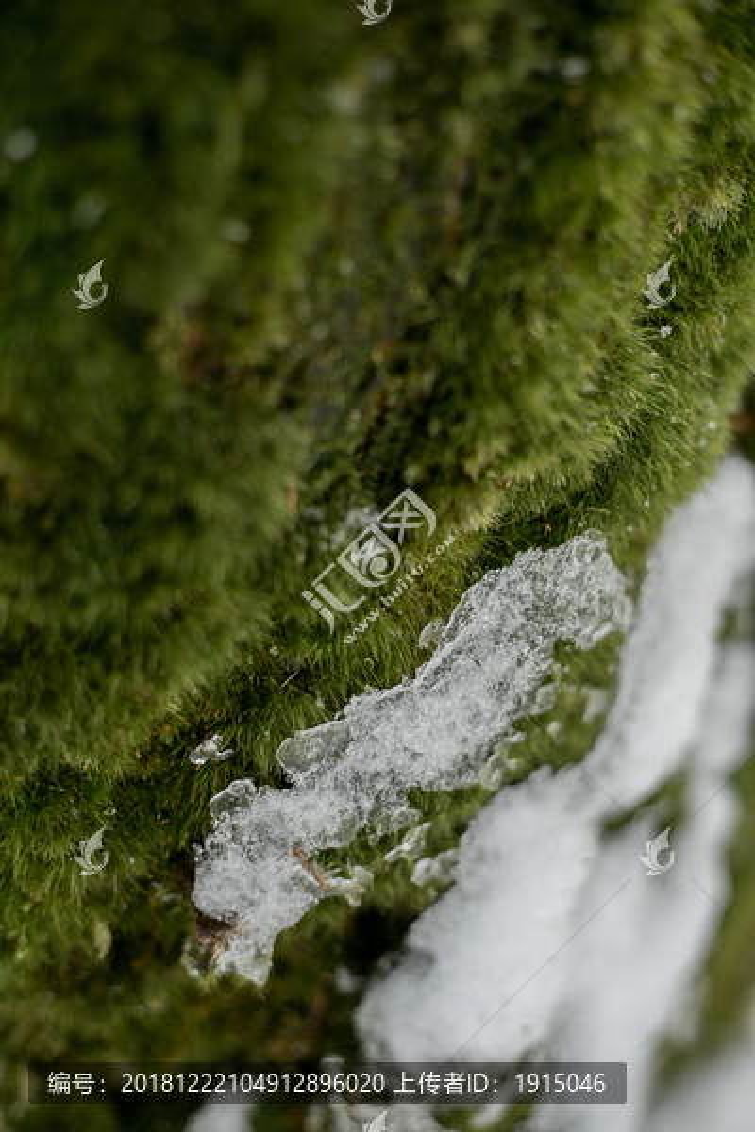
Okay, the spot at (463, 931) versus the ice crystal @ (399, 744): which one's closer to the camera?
Going with the ice crystal @ (399, 744).
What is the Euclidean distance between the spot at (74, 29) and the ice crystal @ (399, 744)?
About 12.6 cm.
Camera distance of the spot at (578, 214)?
Approximately 11.0 cm.
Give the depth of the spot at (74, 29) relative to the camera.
About 9.5 cm from the camera.
